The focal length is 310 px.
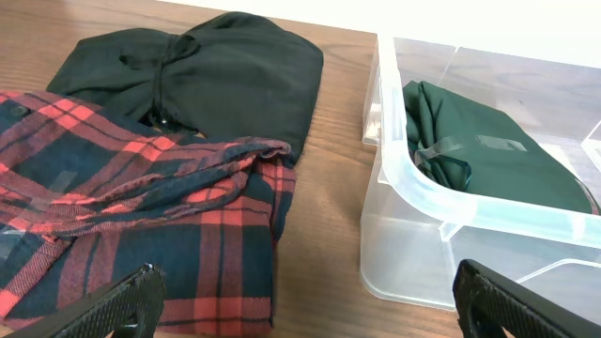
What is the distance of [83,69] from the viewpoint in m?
0.316

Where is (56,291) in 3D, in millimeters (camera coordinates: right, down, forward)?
(-144, 72, 177)

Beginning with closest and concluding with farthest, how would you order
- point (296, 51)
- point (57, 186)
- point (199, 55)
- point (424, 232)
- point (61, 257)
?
point (424, 232)
point (61, 257)
point (57, 186)
point (199, 55)
point (296, 51)

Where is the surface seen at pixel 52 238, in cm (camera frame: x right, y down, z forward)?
(-15.6, 4.3, 18.8)

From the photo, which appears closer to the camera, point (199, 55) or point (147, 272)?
point (147, 272)

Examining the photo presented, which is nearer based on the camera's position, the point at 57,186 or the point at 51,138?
the point at 57,186

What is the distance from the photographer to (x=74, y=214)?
200 mm

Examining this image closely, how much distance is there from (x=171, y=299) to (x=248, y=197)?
85mm

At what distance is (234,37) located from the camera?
14.72 inches

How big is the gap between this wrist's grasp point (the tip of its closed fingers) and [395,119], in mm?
87

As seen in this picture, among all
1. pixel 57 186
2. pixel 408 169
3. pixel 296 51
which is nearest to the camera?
pixel 408 169

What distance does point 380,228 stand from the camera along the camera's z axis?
0.182 m

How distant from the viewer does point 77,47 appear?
1.161 ft

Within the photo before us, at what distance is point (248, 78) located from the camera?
32.4 cm

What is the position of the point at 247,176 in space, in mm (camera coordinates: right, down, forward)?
(-43, 5, 241)

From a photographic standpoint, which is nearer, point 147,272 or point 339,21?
point 147,272

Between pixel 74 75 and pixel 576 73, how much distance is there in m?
0.526

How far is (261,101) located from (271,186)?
0.341 feet

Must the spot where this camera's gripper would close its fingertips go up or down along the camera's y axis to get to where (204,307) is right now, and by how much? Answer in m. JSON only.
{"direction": "down", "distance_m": 0.051}

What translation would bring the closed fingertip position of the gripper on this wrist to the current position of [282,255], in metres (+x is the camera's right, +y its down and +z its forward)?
(-0.015, 0.034, 0.146)

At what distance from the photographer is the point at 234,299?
0.627 ft

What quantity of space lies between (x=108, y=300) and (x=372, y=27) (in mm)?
601

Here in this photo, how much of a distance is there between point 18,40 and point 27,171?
32.9 centimetres

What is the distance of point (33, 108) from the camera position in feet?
0.814

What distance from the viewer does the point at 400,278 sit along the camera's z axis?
0.659ft

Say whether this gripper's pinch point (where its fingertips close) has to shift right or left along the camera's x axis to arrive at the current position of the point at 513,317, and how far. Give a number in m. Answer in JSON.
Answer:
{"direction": "right", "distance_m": 0.048}

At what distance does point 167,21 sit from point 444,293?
0.554 metres
